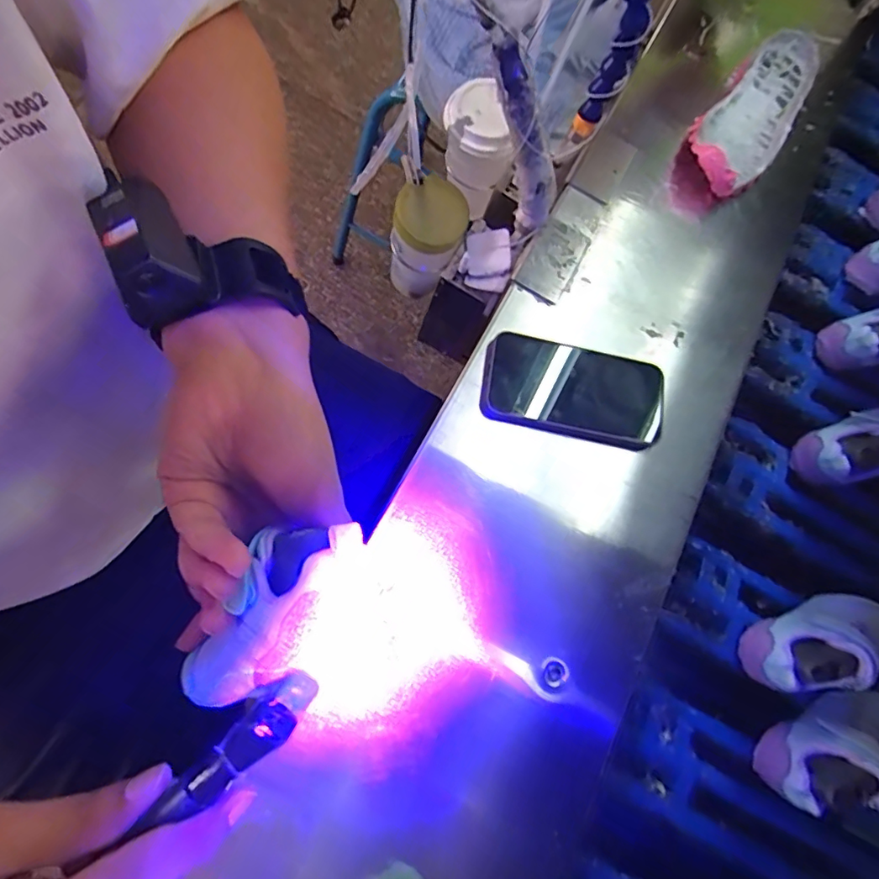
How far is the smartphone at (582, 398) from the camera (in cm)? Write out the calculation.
Edge pixels: (483, 372), (662, 413)
True size across the view ~ 16.3 cm
Apparent size = sqrt((662 - 483)**2 + (413 - 372)**2) = 184 px
Focal length ~ 520 px
Depth = focal length * true size / apparent size = 520 * 16.3 / 184 = 46.1 cm
